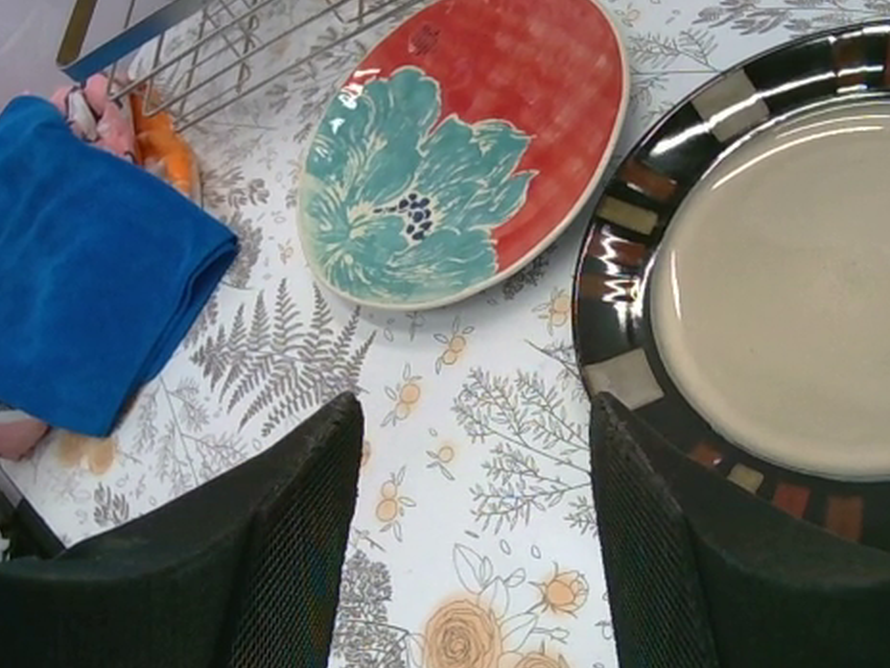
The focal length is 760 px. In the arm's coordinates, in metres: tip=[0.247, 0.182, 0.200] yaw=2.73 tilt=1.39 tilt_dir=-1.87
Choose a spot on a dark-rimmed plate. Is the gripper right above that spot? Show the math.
Dark-rimmed plate: at (864, 265)
Where the gripper would land: (718, 555)
Gap right in the picture ≈ 0.074 m
Gap up in the picture ≈ 0.102 m
Picture right, in the arm's axes = (cos(yaw), sin(yaw)) = (cos(2.73), sin(2.73)) = (-0.916, 0.400)
Picture up, in the arm's axes = (-sin(yaw), cos(yaw)) = (-0.400, -0.916)
Move = gap right × picture right + gap up × picture up = 0.074 × (-0.916, 0.400) + 0.102 × (-0.400, -0.916) = (-0.109, -0.064) m
New position = tip + move = (0.247, 0.182) + (-0.109, -0.064) = (0.138, 0.118) m
Distance to move = √((-0.109)² + (-0.064)²) = 0.126 m
Lined up (within 0.02 m)? 0.126 ≥ 0.02, so no
